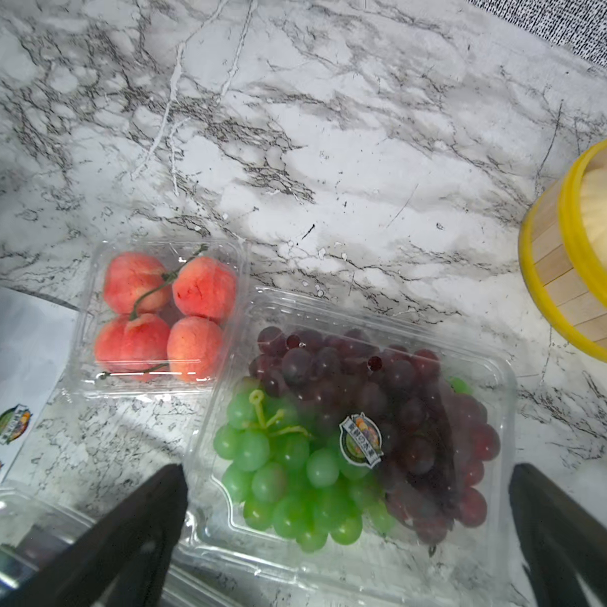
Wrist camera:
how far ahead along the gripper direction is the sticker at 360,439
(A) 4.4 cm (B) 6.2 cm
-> (B) 6.2 cm
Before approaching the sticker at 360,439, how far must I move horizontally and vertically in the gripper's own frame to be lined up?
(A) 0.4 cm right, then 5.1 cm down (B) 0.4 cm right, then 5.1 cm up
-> (A) 0.4 cm right, then 5.1 cm down
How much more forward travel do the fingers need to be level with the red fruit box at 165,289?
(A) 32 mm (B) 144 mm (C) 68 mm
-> (B) 144 mm
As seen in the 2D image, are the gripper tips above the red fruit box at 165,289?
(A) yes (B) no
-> (B) no
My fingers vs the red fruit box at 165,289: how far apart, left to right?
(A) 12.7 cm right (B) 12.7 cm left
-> (B) 12.7 cm left
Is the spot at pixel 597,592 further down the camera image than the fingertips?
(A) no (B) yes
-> (B) yes
